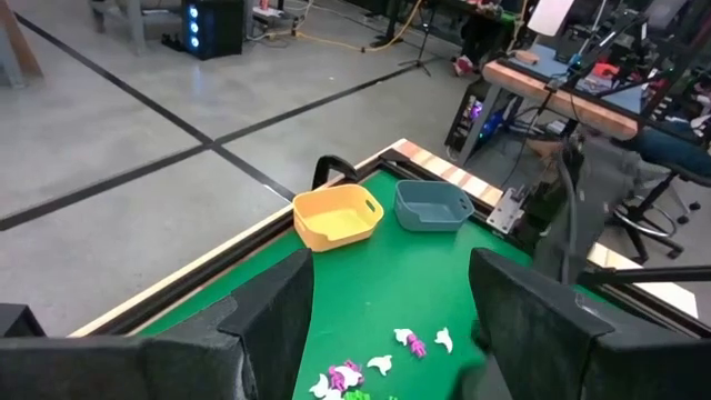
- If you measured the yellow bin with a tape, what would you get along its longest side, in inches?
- I'd say 6.6 in.
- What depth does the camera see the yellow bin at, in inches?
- Close to 28.4 in.
